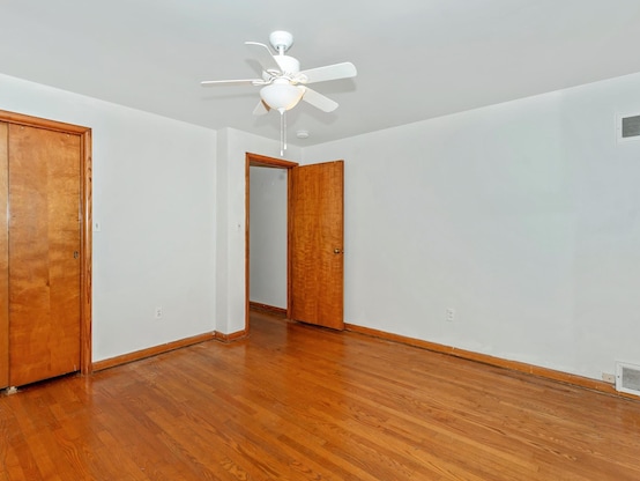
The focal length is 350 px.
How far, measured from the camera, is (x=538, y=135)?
9.99ft

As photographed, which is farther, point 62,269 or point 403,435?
point 62,269

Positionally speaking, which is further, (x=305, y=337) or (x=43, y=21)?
(x=305, y=337)

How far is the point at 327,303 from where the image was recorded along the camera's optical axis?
14.2 feet

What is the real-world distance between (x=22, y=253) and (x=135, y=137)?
4.50 ft

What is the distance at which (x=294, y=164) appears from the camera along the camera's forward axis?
4617 mm

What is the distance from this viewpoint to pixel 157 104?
308 centimetres

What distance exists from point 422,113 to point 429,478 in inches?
118

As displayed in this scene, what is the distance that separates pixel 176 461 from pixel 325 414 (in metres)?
0.96

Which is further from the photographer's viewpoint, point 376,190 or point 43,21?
point 376,190

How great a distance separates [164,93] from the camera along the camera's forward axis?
2.81 m

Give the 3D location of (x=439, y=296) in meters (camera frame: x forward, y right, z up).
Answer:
(3.60, 1.22, -0.57)

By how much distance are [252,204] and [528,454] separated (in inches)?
181

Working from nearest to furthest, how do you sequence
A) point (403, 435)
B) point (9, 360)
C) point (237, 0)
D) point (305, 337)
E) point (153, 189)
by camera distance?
1. point (237, 0)
2. point (403, 435)
3. point (9, 360)
4. point (153, 189)
5. point (305, 337)

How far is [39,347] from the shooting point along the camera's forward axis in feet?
8.86

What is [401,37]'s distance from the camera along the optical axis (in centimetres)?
204

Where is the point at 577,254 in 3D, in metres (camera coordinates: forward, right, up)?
(2.89, 2.07, -0.12)

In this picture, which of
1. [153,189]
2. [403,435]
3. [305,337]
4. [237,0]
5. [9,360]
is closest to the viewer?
[237,0]

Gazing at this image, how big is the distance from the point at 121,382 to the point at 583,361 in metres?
3.76

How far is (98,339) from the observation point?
2995mm

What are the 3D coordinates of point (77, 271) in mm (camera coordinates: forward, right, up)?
(2903, -2102, -265)

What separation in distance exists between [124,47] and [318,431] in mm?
2676

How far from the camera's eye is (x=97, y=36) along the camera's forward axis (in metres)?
1.98
